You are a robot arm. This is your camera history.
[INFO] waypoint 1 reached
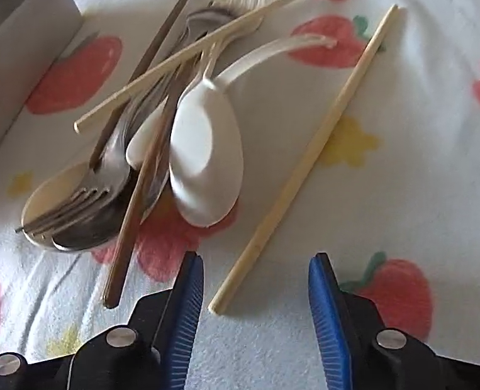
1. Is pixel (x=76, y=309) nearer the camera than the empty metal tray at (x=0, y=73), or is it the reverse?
pixel (x=76, y=309)
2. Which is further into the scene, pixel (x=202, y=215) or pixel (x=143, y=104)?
pixel (x=143, y=104)
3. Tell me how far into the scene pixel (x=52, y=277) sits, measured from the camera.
0.156 metres
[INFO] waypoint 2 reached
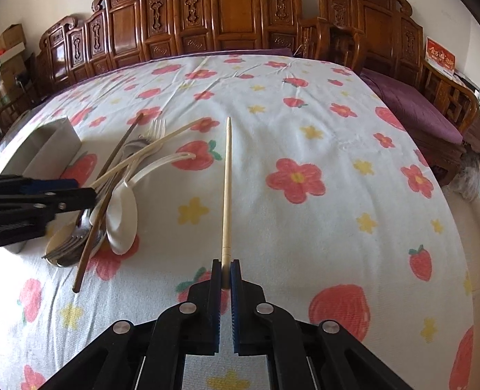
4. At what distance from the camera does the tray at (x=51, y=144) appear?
0.192 metres
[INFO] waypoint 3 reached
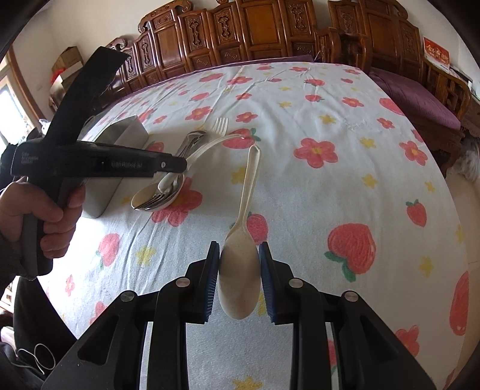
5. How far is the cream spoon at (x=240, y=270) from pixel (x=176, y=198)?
0.141 metres
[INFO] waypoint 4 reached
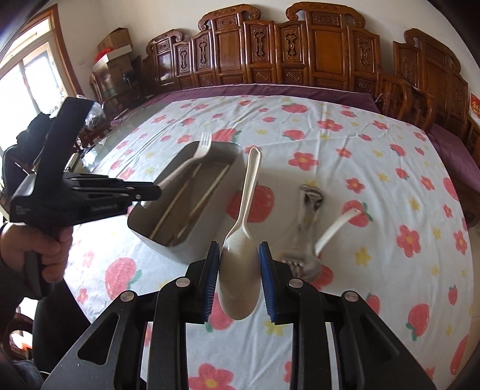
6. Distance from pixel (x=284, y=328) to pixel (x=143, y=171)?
0.435 metres
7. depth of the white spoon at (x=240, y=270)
0.107 metres
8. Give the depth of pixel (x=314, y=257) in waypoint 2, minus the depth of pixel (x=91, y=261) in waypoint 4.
-0.119 metres
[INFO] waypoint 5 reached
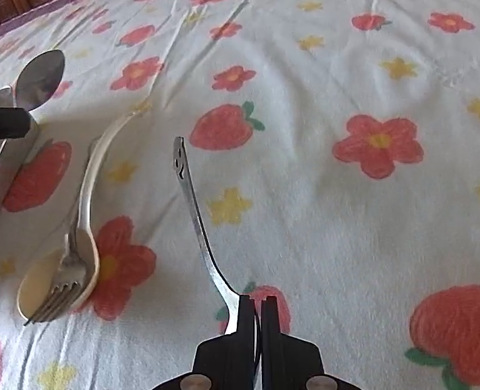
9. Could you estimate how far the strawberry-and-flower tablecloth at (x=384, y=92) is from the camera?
0.253 metres
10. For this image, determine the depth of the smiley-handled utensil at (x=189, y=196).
0.229 metres
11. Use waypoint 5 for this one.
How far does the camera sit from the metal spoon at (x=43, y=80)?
0.217 metres
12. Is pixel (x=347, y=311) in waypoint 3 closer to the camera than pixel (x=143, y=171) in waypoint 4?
yes
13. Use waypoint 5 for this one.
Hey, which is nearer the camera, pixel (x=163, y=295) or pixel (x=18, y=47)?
pixel (x=163, y=295)
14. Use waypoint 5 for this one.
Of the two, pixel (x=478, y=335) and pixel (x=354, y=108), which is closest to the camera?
pixel (x=478, y=335)
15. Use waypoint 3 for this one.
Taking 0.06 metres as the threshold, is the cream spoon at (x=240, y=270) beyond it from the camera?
yes
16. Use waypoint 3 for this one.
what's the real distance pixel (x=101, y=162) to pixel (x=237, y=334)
0.162 metres
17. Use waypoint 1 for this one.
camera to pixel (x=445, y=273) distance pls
0.120 metres
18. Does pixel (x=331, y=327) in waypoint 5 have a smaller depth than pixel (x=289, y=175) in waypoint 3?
yes
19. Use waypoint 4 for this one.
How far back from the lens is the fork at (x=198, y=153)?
0.352 metres
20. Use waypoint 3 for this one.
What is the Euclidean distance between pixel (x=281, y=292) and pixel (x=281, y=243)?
0.087 metres
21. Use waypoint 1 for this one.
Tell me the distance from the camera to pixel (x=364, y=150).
0.153 metres
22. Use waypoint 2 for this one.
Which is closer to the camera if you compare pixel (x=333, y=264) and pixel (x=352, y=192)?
pixel (x=333, y=264)
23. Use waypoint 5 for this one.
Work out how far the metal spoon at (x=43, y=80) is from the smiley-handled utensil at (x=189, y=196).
0.122 metres
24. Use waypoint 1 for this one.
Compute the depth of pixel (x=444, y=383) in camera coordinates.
0.061 metres
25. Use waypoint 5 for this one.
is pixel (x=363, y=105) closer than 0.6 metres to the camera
yes
